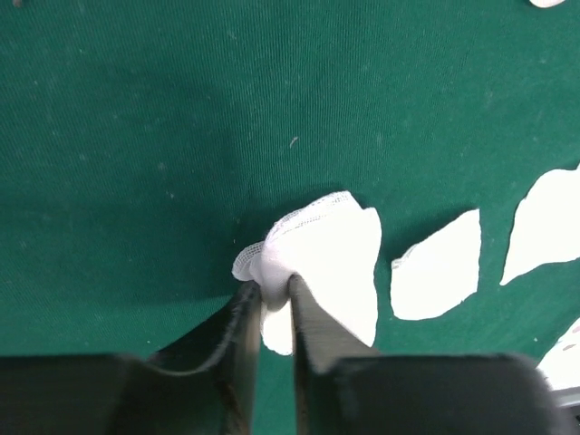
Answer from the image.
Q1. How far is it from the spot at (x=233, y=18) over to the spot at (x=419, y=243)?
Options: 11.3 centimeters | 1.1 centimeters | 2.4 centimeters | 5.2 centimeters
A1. 11.3 centimeters

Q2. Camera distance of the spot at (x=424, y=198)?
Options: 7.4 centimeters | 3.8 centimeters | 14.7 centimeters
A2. 14.7 centimeters

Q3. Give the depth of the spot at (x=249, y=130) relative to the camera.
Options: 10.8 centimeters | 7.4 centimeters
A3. 10.8 centimeters

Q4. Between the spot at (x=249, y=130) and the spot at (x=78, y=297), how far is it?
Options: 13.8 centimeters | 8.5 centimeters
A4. 8.5 centimeters

